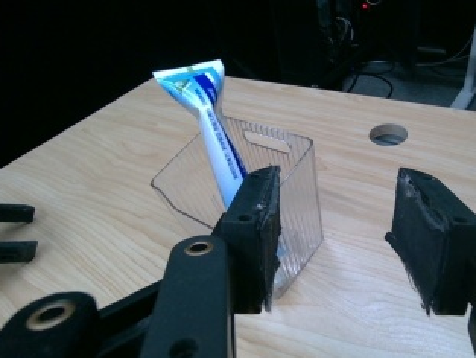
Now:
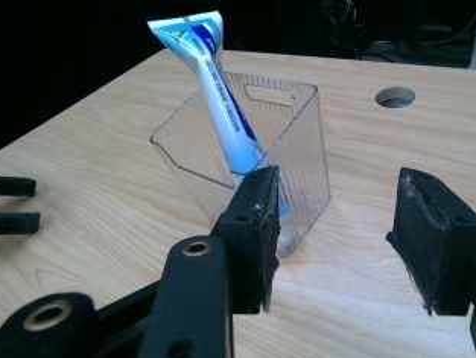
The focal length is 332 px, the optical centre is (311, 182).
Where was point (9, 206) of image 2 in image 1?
[7, 232]
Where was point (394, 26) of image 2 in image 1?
[390, 48]
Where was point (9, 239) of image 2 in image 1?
[5, 268]
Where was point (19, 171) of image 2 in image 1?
[16, 194]
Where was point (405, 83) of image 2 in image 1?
[398, 120]
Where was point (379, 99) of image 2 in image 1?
[373, 135]
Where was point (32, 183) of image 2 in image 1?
[31, 210]
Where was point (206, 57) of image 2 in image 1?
[207, 107]
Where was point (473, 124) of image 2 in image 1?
[462, 166]
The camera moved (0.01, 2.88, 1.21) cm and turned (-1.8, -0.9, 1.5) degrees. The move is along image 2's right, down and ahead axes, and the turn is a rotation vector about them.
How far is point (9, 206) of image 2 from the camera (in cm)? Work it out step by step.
Match in image 1: (7, 232)
Lens distortion: small
Corrected for the turn = (7, 232) rotated by (1.8, 0.9, -1.5) degrees = (19, 228)
Shift in y = 228 − 206 = 22 px
Pixels from centre = 228 − 182 = 46 px
Depth = (focal length × move down − pixels from centre × move ahead) / shift = (332 × 2.88 − 46 × 1.21) / 22 = (956.16 − 55.66) / 22 = 900.5 / 22 = 40.9 cm
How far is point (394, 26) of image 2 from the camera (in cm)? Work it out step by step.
Match in image 1: (390, 48)
Lens distortion: small
Corrected for the turn = (390, 48) rotated by (1.8, 0.9, -1.5) degrees = (393, 33)
Shift in y = 33 − 26 = 7 px, too small to triangulate
Estimated depth ≈ 163.2 cm
